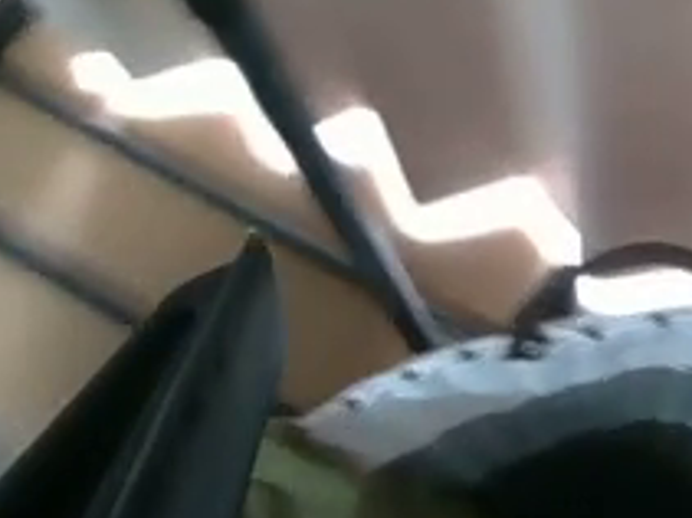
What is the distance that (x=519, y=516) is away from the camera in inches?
35.34

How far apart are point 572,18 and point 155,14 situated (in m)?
0.606

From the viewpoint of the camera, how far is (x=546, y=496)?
0.902m

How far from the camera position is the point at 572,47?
2.370ft

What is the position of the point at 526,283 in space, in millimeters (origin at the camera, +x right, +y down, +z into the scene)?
(188, 25, 1106)

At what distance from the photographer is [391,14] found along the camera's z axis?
0.841 meters

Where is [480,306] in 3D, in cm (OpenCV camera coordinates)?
(14.3, 5.0, 112.7)

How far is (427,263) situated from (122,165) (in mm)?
373

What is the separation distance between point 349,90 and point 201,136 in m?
0.317

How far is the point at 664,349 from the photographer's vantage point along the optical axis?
66.3 centimetres

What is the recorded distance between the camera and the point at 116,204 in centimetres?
128.4

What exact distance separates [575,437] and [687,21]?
1.305ft

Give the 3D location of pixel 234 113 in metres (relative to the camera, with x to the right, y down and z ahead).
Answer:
(-0.117, -0.162, 1.279)

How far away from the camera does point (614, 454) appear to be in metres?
0.893

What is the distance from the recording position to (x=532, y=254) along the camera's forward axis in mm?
1121

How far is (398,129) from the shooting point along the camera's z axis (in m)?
1.041
